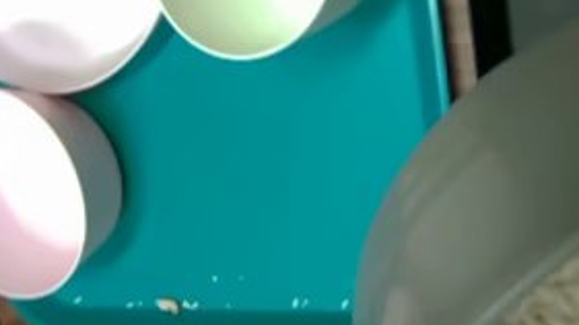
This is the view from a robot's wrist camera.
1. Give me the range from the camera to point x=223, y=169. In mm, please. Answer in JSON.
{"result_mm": 365}
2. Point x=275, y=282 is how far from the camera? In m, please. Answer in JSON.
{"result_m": 0.369}
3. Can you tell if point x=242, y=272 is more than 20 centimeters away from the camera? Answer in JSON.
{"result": true}
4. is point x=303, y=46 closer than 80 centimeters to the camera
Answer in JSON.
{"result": true}
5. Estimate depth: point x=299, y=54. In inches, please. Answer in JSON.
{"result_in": 13.0}
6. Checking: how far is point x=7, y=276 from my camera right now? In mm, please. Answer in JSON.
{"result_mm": 399}
